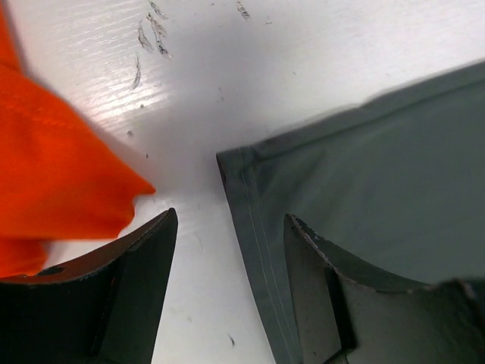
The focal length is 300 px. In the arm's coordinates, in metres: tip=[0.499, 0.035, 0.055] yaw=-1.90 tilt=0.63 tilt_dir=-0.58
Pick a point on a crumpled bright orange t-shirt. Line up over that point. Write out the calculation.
Crumpled bright orange t-shirt: pixel (61, 174)
Going straight down, the gripper lands at: (221, 195)
Offset right in the image ≈ -0.078 m
Offset up in the image ≈ 0.024 m
Image right, in the arm's axes = (cos(yaw), sin(yaw)) = (cos(-1.90), sin(-1.90)) = (-0.323, -0.946)
Image up, in the arm's axes = (-sin(yaw), cos(yaw)) = (0.946, -0.323)
Move = offset right × image right + offset up × image up = -0.078 × (-0.323, -0.946) + 0.024 × (0.946, -0.323) = (0.048, 0.066) m
Goal = tip + move = (0.499, 0.035) + (0.048, 0.066) = (0.547, 0.101) m
Length of the move = √(0.048² + 0.066²) = 0.082 m
Already lined up (within 0.02 m)? 0.082 ≥ 0.02, so no
